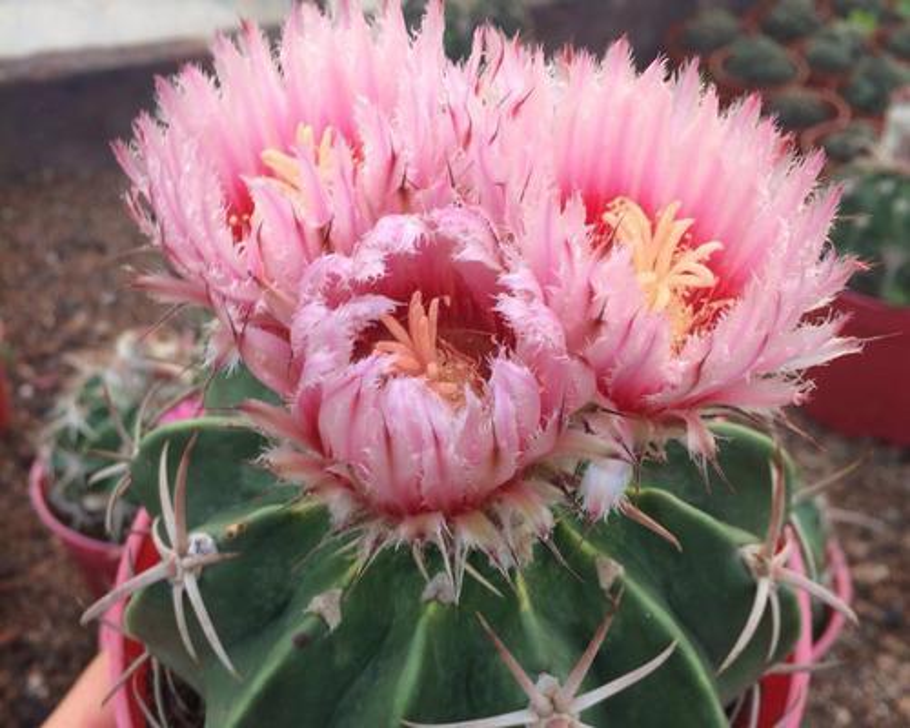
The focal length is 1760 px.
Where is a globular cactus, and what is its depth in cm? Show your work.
Pixel: (110, 424)
Edges: (66, 519), (159, 332)
Size in pixels = √((159 − 66)² + (519 − 332)²) = 209 px
Real size ≈ 3.6 cm
Distance = focal length × real size / size in pixels = 1760 × 3.6 / 209 = 30.3 cm
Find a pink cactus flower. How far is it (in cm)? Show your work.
Pixel: (676, 239)
Edges: (490, 35), (778, 406)
Size in pixels = √((778 − 490)² + (406 − 35)²) = 470 px
Real size ≈ 5.1 cm
Distance = focal length × real size / size in pixels = 1760 × 5.1 / 470 = 19.1 cm
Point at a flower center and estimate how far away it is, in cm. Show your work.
Pixel: (665, 259)
Edges: (625, 197), (701, 321)
Size in pixels = √((701 − 625)² + (321 − 197)²) = 145 px
Real size ≈ 1.6 cm
Distance = focal length × real size / size in pixels = 1760 × 1.6 / 145 = 19.4 cm
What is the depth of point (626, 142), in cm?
19.6
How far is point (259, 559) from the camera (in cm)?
20.0
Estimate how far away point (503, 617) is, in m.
0.195
